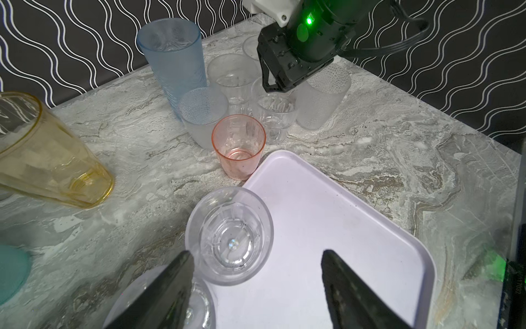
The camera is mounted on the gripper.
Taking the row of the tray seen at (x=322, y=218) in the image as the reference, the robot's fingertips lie below it.
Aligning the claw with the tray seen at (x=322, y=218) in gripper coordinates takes 0.094 meters to the right and 0.114 meters down.
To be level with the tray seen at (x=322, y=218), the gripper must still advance 0.142 meters.
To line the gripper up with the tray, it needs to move 0.094 meters to the right.
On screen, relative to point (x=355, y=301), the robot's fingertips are higher.
